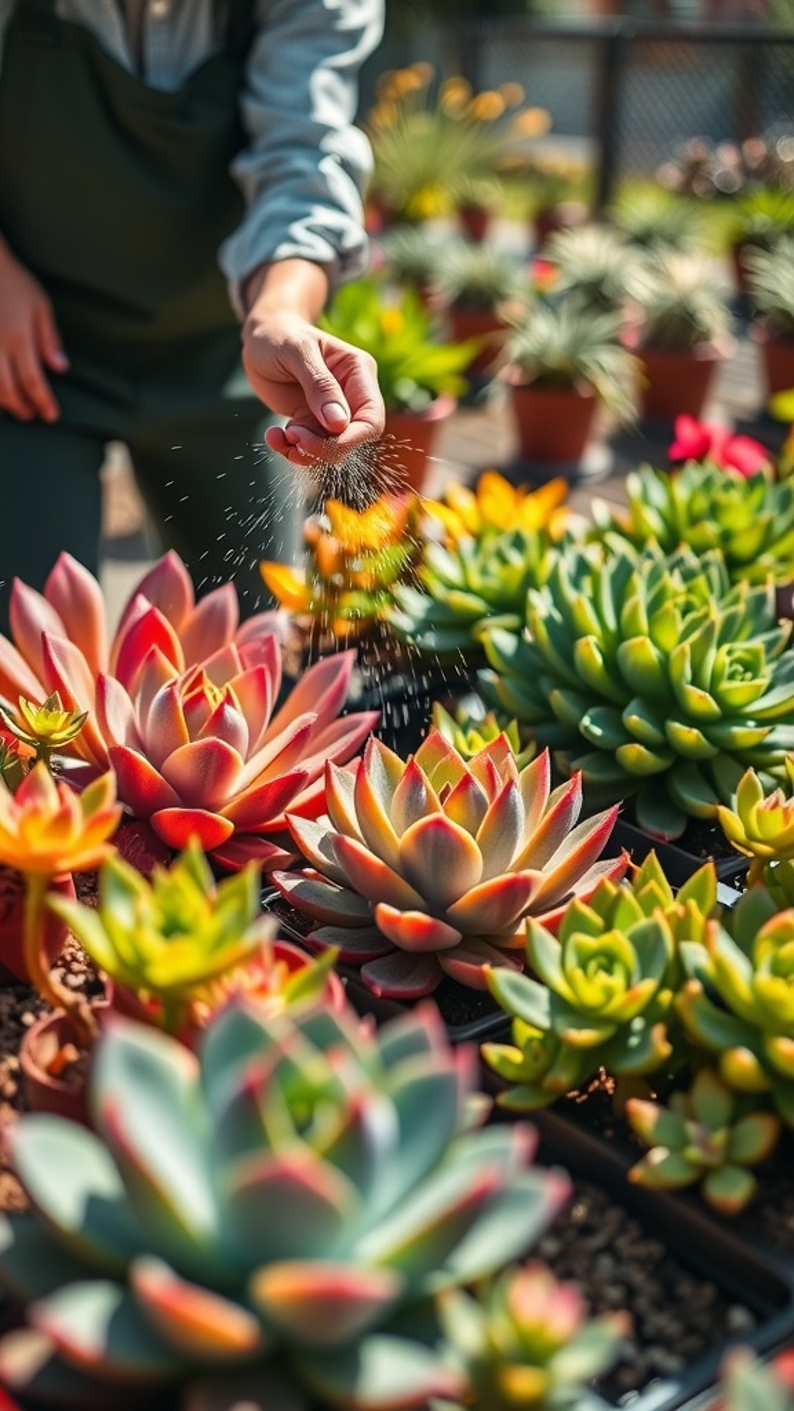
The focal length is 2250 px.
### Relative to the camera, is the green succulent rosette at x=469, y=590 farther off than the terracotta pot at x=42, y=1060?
yep

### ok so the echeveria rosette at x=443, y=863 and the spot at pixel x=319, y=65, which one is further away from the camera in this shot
the spot at pixel x=319, y=65

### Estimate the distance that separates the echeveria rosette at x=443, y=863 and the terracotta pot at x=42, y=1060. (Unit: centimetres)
20.4 cm

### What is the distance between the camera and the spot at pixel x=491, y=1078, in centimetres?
97.3 cm

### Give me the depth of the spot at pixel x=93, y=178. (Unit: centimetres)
155.9 cm

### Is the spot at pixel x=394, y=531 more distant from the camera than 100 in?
nope

